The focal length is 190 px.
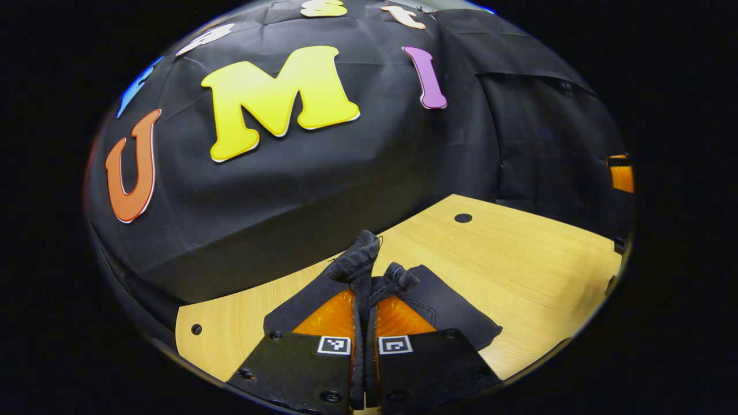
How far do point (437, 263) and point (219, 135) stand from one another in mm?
505

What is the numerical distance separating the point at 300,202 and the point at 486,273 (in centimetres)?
39.0

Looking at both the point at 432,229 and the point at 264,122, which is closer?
the point at 264,122

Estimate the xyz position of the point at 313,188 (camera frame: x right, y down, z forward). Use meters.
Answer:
(-0.105, -0.055, 0.353)

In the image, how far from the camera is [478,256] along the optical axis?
31.9 centimetres

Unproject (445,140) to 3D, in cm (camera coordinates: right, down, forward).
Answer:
(25.3, -26.1, 50.8)

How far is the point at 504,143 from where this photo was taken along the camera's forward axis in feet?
2.031

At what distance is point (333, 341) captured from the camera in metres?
0.057

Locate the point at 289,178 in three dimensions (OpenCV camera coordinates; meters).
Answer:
(-0.146, -0.072, 0.320)

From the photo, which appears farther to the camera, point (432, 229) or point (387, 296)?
point (432, 229)

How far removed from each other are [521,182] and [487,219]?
48.4 cm

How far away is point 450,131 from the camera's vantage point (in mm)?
510

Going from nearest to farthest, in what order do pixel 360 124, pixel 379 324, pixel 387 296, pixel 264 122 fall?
pixel 379 324
pixel 387 296
pixel 264 122
pixel 360 124

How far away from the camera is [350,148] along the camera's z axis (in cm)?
36.9

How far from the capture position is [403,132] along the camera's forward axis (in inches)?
16.87

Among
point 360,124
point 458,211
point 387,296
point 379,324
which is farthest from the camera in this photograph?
point 458,211

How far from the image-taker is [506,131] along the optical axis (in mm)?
576

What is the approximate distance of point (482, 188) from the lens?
0.674 meters

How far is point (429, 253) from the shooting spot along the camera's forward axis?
369 millimetres

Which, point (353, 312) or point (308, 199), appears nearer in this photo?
point (353, 312)

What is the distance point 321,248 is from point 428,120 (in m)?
0.495

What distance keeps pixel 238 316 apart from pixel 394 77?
2.497ft

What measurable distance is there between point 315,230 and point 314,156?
0.571ft
